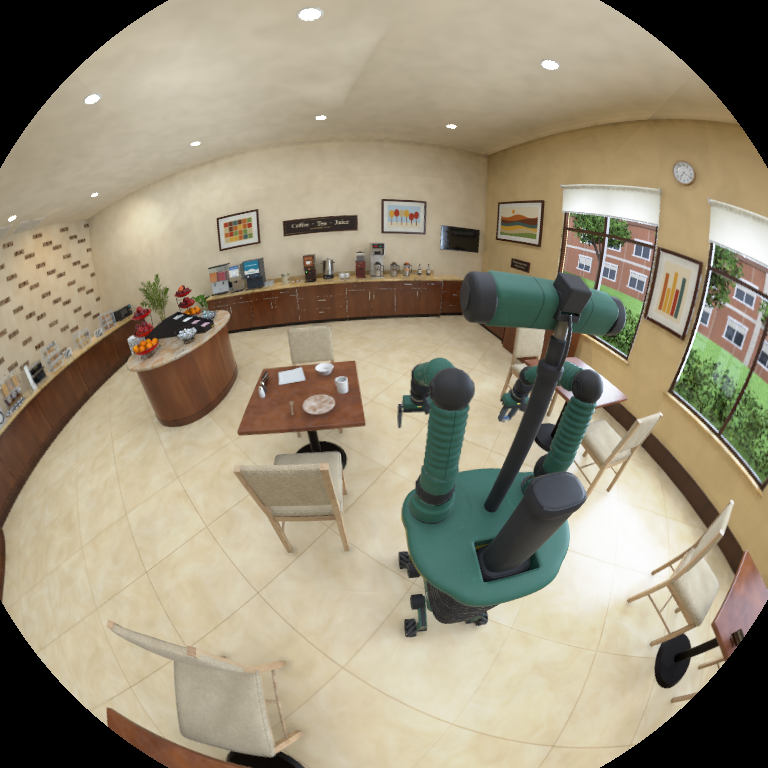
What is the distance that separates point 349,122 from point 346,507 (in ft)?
17.958

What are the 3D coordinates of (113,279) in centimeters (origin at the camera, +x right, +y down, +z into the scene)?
(-694.3, -268.2, 386.2)

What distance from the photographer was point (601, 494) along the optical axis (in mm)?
1694

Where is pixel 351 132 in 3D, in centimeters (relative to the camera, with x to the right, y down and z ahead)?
(-61.0, -472.2, 336.8)

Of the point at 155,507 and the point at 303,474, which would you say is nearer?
the point at 303,474

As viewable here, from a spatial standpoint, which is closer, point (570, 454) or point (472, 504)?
point (570, 454)

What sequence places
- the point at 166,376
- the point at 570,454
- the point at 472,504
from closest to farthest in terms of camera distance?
the point at 570,454 < the point at 472,504 < the point at 166,376

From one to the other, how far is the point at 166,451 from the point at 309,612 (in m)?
2.231

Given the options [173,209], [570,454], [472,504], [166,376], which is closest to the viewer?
[570,454]

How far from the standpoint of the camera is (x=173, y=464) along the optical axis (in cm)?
198.9

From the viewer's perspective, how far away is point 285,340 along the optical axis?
450.2 cm

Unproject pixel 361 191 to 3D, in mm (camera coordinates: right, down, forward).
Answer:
(-455, -3895, 4383)

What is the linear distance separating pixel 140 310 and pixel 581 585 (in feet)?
15.480

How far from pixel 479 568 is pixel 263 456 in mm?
2150

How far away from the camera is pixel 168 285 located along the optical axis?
4475 mm

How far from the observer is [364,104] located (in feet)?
7.536

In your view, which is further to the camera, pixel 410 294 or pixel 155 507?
pixel 410 294

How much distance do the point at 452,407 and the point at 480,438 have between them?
2137mm

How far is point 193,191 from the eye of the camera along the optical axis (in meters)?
3.540

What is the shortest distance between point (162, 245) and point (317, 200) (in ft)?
12.323

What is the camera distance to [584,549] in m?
1.313

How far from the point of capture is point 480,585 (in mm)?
521

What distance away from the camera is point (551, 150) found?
2467mm
